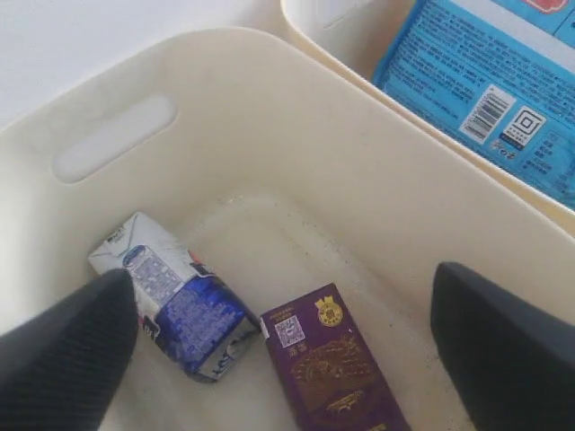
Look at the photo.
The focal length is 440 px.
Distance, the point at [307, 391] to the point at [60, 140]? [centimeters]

17.9 centimeters.

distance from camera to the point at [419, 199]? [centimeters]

20.0 centimeters.

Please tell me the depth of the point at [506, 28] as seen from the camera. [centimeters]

24.2 centimeters.

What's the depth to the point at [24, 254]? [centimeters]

21.8 centimeters.

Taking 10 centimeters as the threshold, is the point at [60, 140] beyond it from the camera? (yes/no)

Yes.

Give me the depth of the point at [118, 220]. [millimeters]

279 millimeters.

